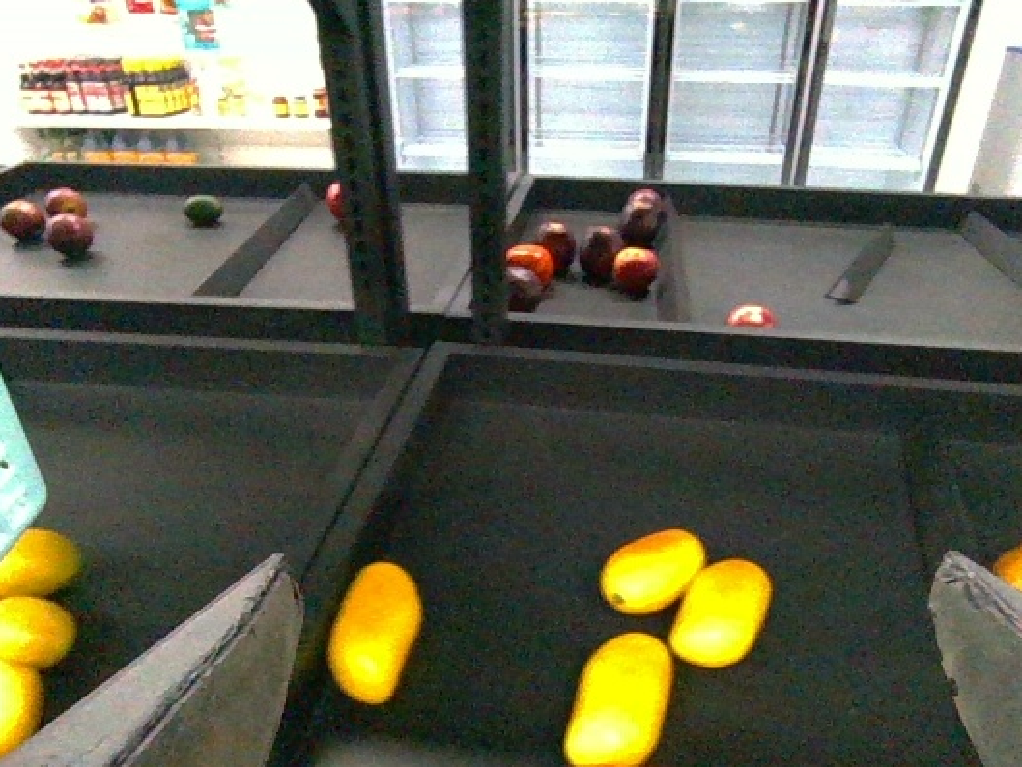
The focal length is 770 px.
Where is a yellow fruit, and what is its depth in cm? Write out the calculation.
Position in the image: (26, 632)
Opposite edges: (18, 663), (32, 596)
Span in pixels = √((32 - 18)² + (663 - 596)²) = 68 px
Real span ≈ 4.4 cm
Distance from the camera = focal length · real span / span in pixels = 770 · 4.4 / 68 = 49.8 cm
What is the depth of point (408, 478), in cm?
81.5
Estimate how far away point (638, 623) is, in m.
0.682
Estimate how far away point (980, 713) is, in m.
0.090
